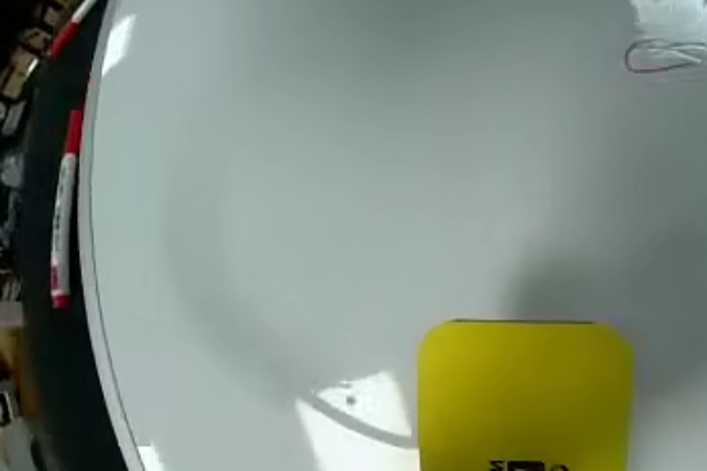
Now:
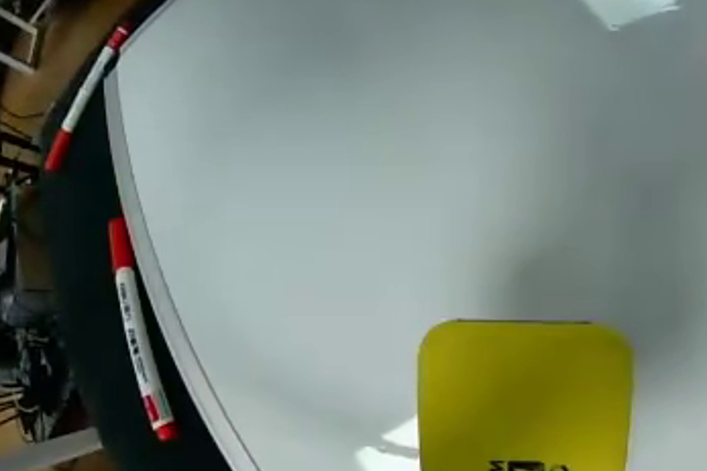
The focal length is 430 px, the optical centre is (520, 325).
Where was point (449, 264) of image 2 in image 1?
[274, 204]
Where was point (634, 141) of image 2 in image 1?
[489, 116]
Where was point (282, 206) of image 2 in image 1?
[180, 127]
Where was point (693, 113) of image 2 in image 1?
[574, 98]
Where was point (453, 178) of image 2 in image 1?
[305, 125]
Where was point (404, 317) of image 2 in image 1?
[229, 244]
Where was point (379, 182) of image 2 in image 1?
[250, 119]
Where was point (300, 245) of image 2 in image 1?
[181, 164]
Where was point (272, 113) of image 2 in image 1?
[204, 44]
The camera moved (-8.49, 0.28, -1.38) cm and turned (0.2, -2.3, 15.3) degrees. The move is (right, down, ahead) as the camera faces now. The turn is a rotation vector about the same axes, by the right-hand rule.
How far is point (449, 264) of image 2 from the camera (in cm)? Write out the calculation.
Same point in image 1: (274, 204)
Lens distortion: too large to triangulate
Depth ~ 18.7 cm
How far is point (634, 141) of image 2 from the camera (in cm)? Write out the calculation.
Same point in image 1: (489, 116)
Lens distortion: too large to triangulate
Depth ~ 18.7 cm
